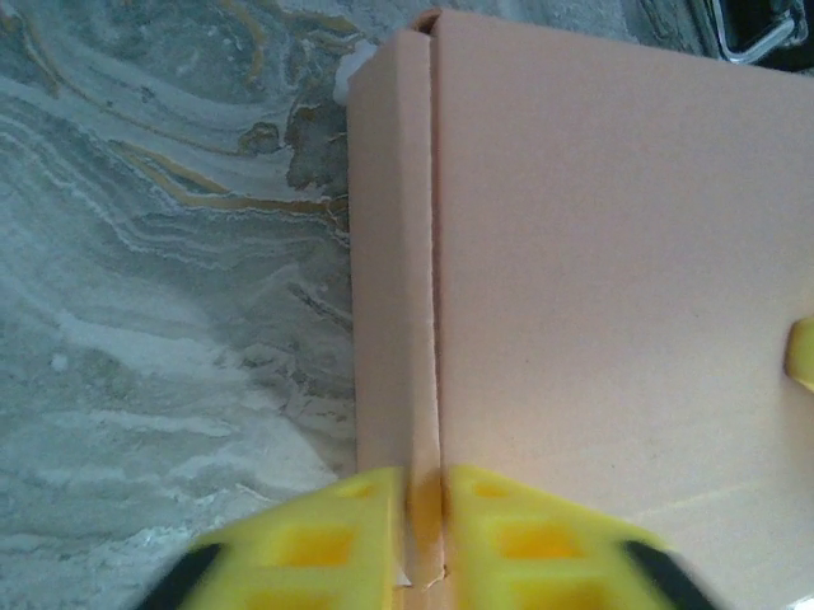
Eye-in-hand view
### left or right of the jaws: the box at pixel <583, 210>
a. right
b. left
a.

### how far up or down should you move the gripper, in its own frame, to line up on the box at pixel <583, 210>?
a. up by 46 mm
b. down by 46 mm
a.

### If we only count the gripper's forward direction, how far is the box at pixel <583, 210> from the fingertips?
28 mm

